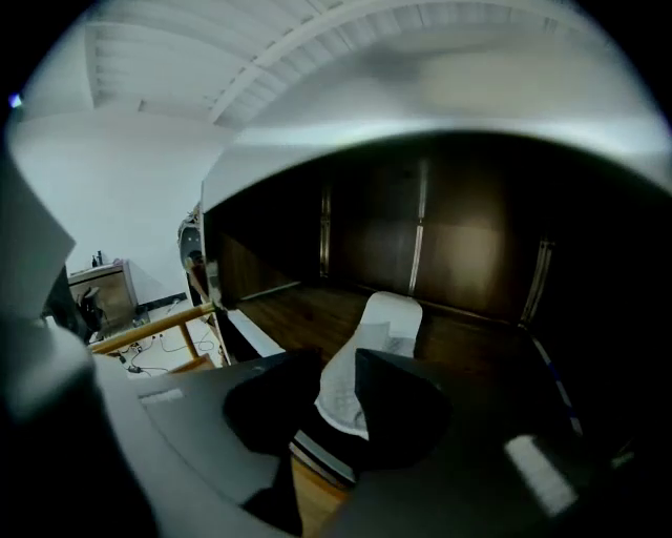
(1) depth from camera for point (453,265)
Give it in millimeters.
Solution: 380mm
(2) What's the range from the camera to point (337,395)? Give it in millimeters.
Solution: 154mm
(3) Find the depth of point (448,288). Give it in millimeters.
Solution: 395mm
